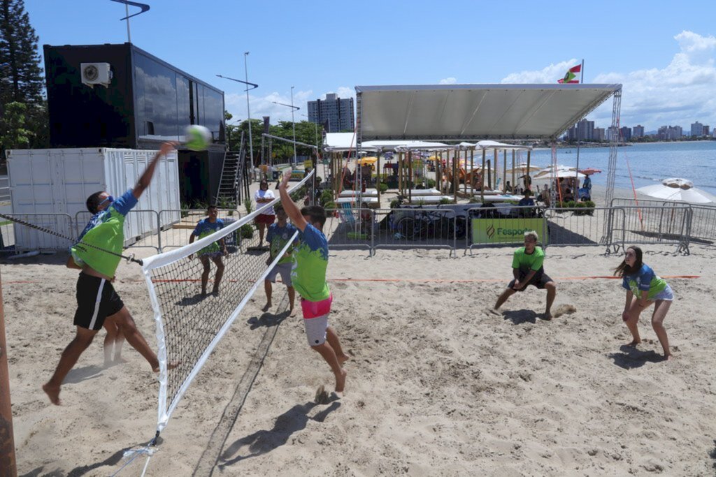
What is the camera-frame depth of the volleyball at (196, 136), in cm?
498.0
